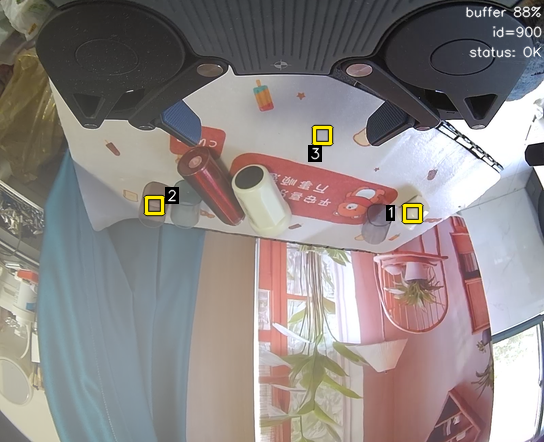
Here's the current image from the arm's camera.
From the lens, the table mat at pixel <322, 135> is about 40.4 centimeters away.
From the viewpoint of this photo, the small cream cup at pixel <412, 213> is 54.4 centimeters away.
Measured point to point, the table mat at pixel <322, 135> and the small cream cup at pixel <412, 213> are 30.8 centimeters apart.
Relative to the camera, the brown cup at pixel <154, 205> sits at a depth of 46.3 centimeters.
